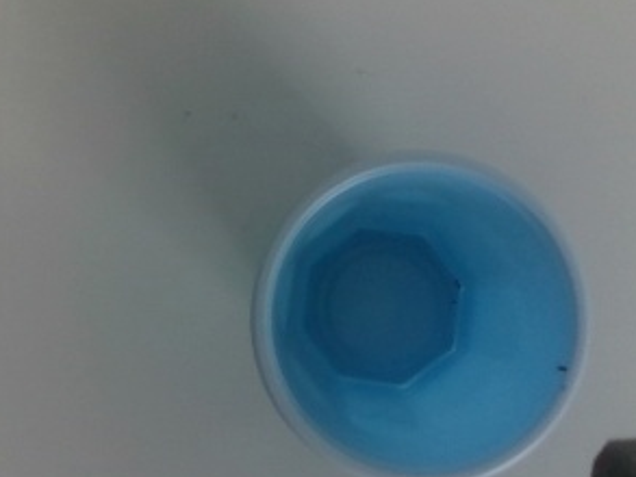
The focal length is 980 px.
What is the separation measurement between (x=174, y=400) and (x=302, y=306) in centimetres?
4.6

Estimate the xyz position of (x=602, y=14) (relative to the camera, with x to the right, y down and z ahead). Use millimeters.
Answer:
(82, -65, 293)

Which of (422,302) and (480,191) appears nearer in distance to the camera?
(480,191)

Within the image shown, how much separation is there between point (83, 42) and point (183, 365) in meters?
0.10

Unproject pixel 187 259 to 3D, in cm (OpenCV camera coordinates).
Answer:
(-3.8, 0.6, 28.2)

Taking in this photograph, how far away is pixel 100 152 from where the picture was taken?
0.28 metres

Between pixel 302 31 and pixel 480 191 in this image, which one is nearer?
pixel 480 191

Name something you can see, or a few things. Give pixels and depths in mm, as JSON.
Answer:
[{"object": "cup", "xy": [420, 317], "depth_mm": 285}]

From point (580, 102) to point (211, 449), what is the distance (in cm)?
14.6

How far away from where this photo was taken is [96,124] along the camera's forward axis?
28.4 centimetres

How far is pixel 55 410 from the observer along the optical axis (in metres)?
0.28

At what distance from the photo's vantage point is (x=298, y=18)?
28.8 centimetres

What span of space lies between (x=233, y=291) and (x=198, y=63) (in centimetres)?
6.7

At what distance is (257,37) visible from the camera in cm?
28.8

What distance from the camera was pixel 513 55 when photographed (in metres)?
0.29

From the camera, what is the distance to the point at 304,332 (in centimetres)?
28.4

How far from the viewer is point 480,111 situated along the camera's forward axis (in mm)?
288

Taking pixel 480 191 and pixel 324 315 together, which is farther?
pixel 324 315
